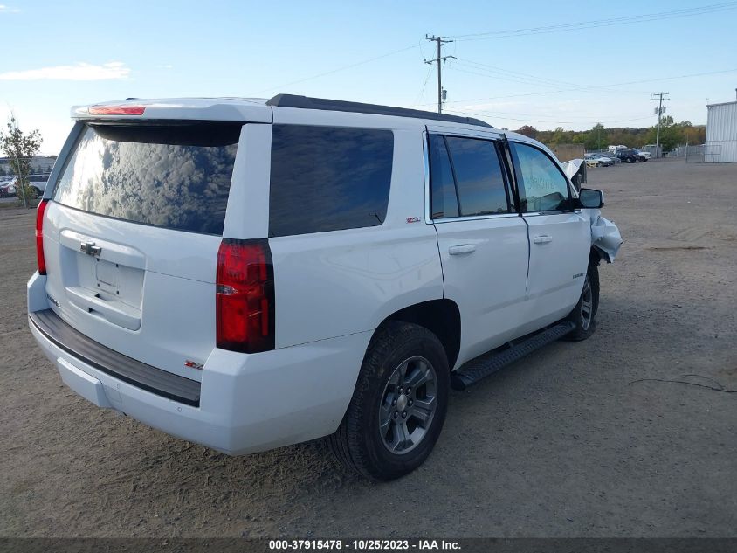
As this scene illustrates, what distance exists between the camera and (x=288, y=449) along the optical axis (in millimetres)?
3836

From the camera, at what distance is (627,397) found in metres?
4.53

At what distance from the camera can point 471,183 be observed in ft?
13.2

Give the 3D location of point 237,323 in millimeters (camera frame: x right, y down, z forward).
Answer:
(-550, 197, 2610)

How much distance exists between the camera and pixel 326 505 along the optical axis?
10.6 feet

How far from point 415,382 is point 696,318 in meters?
4.31

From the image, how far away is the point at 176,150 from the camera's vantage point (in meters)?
2.90

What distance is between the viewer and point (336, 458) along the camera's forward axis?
10.8ft

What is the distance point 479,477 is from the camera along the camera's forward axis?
11.4 ft

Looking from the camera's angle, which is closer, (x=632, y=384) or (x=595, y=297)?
(x=632, y=384)

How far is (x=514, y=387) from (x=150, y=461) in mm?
2659

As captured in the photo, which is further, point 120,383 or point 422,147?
point 422,147

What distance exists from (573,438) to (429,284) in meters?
1.46

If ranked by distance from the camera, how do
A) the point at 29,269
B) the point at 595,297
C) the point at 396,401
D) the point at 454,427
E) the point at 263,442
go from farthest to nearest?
the point at 29,269, the point at 595,297, the point at 454,427, the point at 396,401, the point at 263,442

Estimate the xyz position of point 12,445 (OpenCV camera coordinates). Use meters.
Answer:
(-2.19, 1.04, 3.84)

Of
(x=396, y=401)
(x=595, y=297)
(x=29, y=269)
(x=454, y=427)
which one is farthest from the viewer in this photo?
(x=29, y=269)

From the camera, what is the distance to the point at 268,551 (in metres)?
2.87

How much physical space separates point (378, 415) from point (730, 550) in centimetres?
172

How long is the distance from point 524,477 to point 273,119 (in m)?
2.33

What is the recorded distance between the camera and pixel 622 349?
5.57 m

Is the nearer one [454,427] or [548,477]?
[548,477]

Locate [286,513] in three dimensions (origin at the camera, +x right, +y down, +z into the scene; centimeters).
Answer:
(-41, 120, 317)

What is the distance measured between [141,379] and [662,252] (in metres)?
9.66
